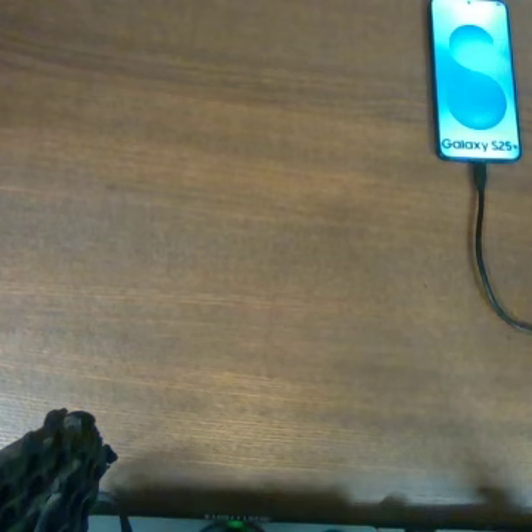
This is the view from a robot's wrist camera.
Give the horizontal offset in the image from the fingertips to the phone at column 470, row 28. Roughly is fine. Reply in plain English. I need to move sideways to line up with the phone at column 470, row 28, and the move is 13 cm right.
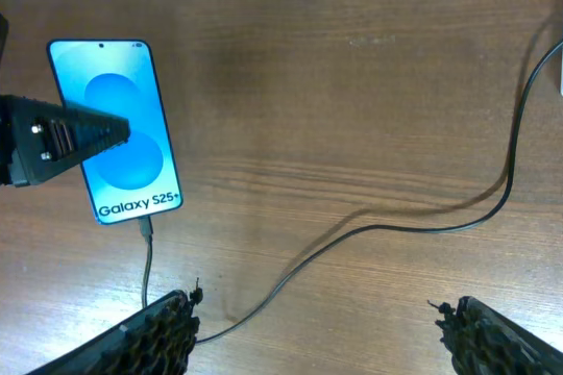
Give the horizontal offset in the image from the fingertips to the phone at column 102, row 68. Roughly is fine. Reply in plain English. I need to move sideways to line up with the phone at column 102, row 68, and the move is 19 cm left.
